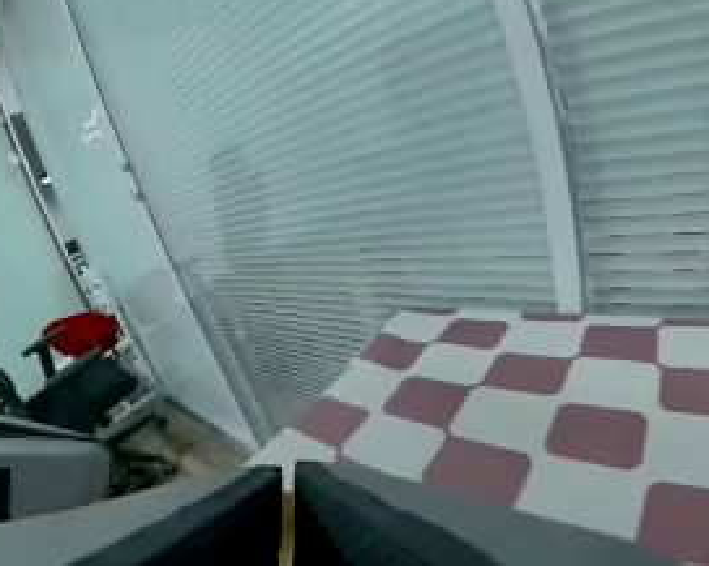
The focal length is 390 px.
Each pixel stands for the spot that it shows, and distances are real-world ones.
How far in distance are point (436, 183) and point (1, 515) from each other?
548 mm

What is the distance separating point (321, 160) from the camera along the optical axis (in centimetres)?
63.0

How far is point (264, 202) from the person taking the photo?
0.762m

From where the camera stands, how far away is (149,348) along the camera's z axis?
174.6 cm

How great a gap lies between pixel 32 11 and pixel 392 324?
1690 millimetres

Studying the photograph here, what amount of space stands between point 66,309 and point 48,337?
3.306 ft

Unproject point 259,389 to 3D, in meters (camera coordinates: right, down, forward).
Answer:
(-0.296, 0.342, 1.201)

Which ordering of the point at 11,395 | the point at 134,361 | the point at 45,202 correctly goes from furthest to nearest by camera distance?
the point at 45,202 → the point at 134,361 → the point at 11,395

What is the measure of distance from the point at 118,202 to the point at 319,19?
3.390ft

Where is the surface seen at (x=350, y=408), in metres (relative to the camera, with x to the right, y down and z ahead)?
(-0.003, 0.144, 0.445)

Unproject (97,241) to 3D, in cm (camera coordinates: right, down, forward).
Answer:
(-114.3, -18.3, 152.8)

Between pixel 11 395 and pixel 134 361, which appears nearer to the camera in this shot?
pixel 11 395

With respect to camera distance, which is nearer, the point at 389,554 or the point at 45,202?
the point at 389,554

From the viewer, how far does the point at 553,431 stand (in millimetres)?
333

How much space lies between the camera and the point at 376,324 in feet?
2.446

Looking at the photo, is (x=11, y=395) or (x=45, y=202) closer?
(x=11, y=395)

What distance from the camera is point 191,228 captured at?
3.207ft

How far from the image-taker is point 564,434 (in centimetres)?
32.6

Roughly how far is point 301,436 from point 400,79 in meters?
0.463

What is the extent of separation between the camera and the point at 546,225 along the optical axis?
476 mm

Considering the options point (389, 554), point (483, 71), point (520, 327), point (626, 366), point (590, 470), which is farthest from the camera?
point (520, 327)

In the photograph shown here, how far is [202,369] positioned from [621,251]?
54.34 inches

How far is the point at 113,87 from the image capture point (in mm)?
891
